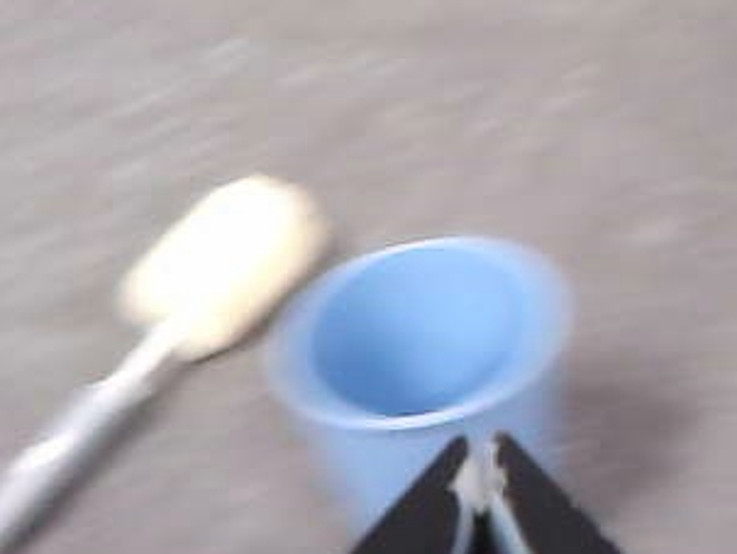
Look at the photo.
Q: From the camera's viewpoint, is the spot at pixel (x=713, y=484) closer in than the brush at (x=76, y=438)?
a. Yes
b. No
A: a
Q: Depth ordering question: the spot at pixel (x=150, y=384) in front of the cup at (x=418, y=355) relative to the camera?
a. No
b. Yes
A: a
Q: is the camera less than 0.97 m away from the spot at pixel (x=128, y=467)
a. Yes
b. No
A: a
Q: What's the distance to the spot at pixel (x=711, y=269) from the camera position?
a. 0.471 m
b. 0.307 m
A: a
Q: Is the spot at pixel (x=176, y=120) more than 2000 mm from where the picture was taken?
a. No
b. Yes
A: a
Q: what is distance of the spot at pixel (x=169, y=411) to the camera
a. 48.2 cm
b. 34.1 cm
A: a
